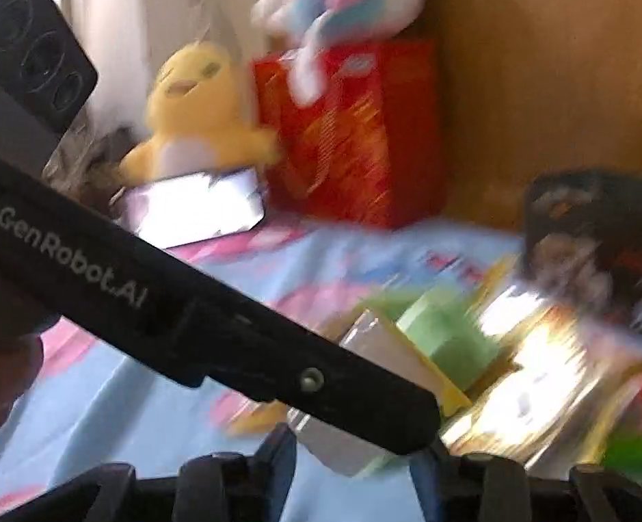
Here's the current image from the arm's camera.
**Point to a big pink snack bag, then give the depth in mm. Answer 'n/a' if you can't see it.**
n/a

**Find a gold packet. Give the pixel, then the depth in mm. Answer 'n/a' if you can't see it.**
column 541, row 382, 189 mm

**Depth check: is the cartoon bedsheet at column 104, row 436 in front of the surface at column 571, row 449 from the camera's point of view? Return a boolean. Answer 'n/a' if you can't see it.**
false

**Is the surface at column 234, row 226 nearer the camera than the surface at column 245, row 278, or is it the reverse? Reply in plain English.**
The surface at column 245, row 278.

**Point to a red bag. Answer 'n/a' if you can't see it.**
column 357, row 135

**Please tell me whether the surface at column 208, row 36 or the surface at column 267, row 365 is farther from the camera. Reply in plain English.**
Farther: the surface at column 208, row 36

**From where this photo was taken, how far away is the phone, in mm? Reply in plain English. Answer 'n/a' if you can't see it.**
Around 563 mm.

